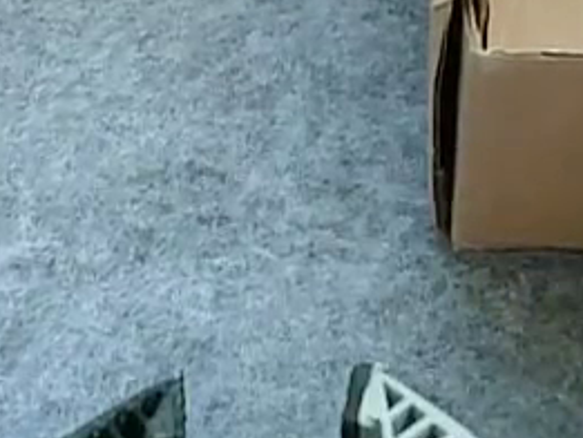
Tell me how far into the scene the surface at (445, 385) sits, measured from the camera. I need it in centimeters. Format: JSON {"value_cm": 16.7}
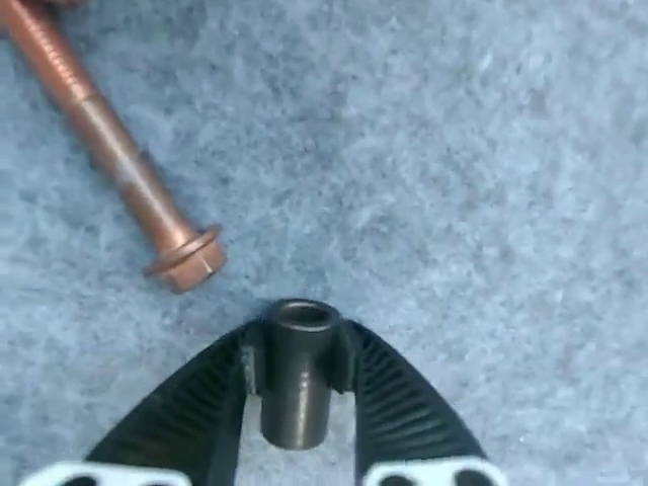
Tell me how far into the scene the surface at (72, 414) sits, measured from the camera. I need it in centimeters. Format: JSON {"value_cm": 12.3}
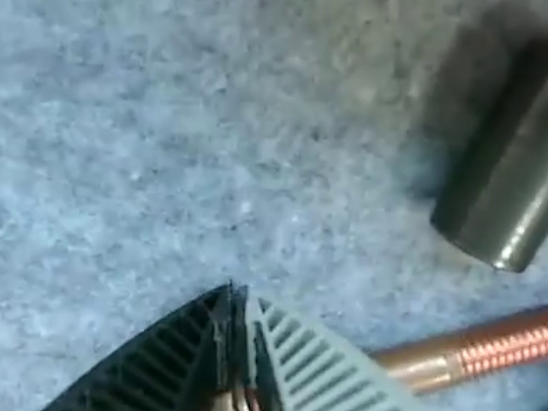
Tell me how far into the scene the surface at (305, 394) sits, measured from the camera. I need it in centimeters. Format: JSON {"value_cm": 9.3}
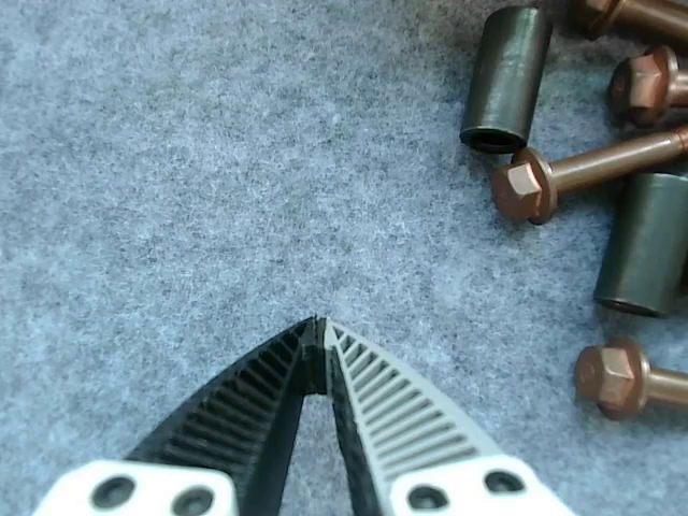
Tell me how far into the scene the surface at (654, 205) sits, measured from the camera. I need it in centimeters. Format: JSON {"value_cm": 11.2}
